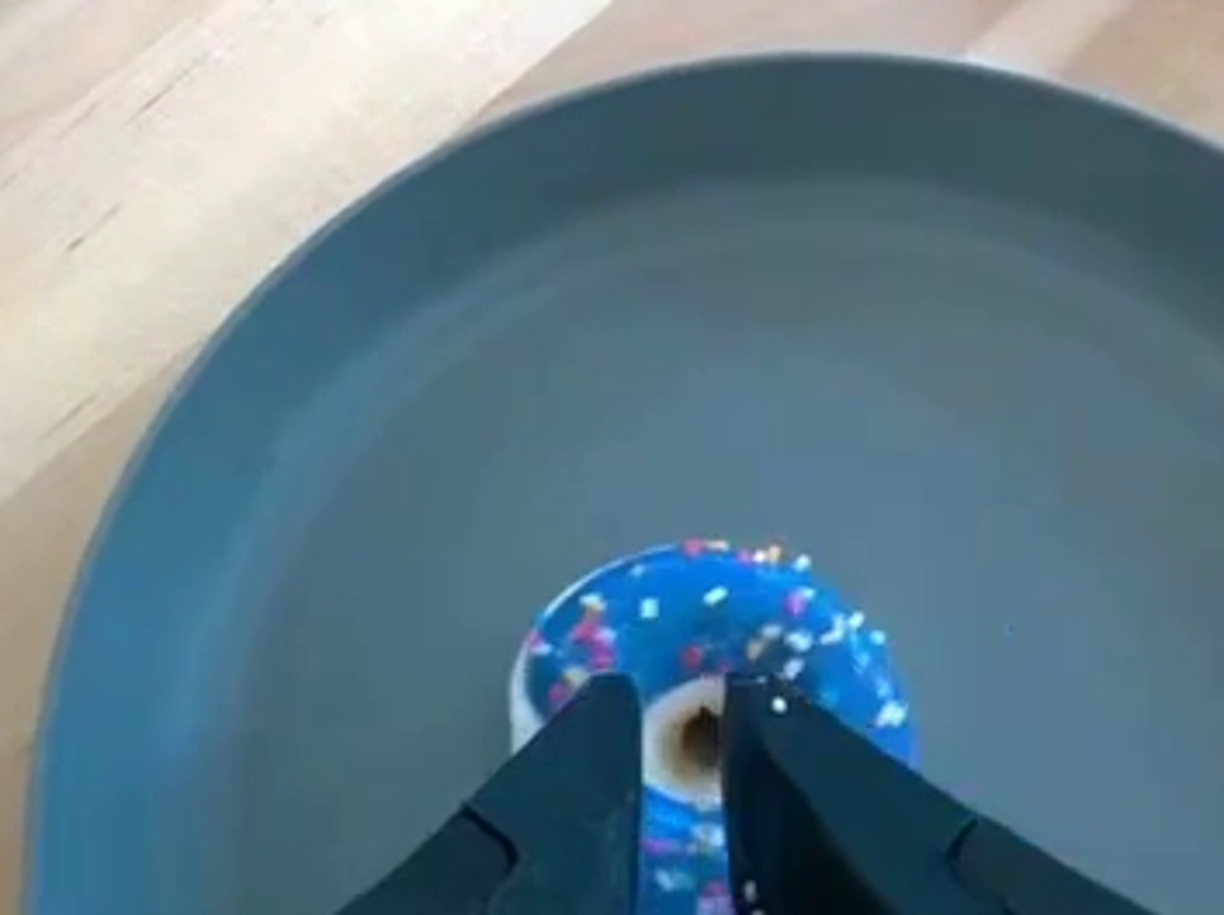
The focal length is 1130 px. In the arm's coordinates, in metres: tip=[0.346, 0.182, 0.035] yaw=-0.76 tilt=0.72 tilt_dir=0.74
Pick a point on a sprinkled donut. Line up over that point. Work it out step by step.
Sprinkled donut: at (709, 608)
Going straight down, the gripper lands at: (609, 783)
Gap right in the picture ≈ 0.010 m
Gap up in the picture ≈ 0.016 m
Picture right, in the arm's axes = (cos(yaw), sin(yaw)) = (cos(-0.76), sin(-0.76)) = (0.725, -0.689)
Picture up, in the arm's axes = (-sin(yaw), cos(yaw)) = (0.689, 0.725)
Move = gap right × picture right + gap up × picture up = 0.010 × (0.725, -0.689) + 0.016 × (0.689, 0.725) = (0.018, 0.005) m
Goal = tip + move = (0.346, 0.182) + (0.018, 0.005) = (0.364, 0.187) m
Distance to move = √(0.018² + 0.005²) = 0.019 m
Lined up already (within 0.02 m)? 0.019 < 0.02, so yes
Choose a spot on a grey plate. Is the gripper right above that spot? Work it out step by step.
Grey plate: at (885, 313)
Going straight down, the gripper lands at: (609, 783)
Gap right in the picture ≈ 0.042 m
Gap up in the picture ≈ 0.066 m
Picture right, in the arm's axes = (cos(yaw), sin(yaw)) = (cos(-0.76), sin(-0.76)) = (0.725, -0.689)
Picture up, in the arm's axes = (-sin(yaw), cos(yaw)) = (0.689, 0.725)
Move = gap right × picture right + gap up × picture up = 0.042 × (0.725, -0.689) + 0.066 × (0.689, 0.725) = (0.076, 0.019) m
Goal = tip + move = (0.346, 0.182) + (0.076, 0.019) = (0.422, 0.201) m
Distance to move = √(0.076² + 0.019²) = 0.078 m
Lined up (within 0.02 m)? 0.078 ≥ 0.02, so no
